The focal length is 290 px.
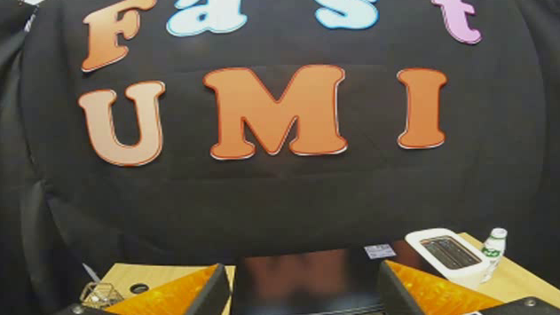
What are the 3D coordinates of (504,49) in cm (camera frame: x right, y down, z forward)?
(80.9, -47.4, 75.1)

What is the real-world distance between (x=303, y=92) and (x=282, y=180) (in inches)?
11.58

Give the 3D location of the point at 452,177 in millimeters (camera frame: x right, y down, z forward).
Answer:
(573, 70, 845)

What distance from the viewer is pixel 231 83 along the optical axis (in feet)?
2.54

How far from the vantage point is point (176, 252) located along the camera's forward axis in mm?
895

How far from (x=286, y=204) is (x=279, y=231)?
106 millimetres

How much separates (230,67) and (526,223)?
135.8 cm

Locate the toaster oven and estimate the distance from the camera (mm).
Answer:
[306,298], 428 mm

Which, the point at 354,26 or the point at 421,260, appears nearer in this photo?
the point at 421,260

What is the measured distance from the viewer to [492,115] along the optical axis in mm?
802

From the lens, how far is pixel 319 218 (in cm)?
86.9

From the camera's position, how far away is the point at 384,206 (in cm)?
86.3

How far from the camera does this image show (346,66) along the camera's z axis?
30.35 inches

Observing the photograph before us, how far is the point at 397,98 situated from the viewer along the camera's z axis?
0.79 metres

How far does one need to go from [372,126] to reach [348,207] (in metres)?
0.29

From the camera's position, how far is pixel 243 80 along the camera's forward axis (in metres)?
0.77

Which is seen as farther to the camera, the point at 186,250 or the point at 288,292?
the point at 186,250
